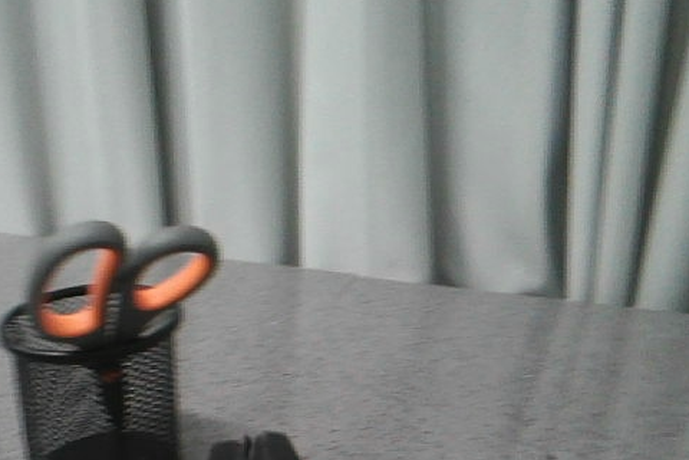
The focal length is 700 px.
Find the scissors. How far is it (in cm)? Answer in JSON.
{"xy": [119, 269], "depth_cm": 27.8}
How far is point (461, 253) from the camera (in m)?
0.670
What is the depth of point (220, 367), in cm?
50.5
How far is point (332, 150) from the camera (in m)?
0.643
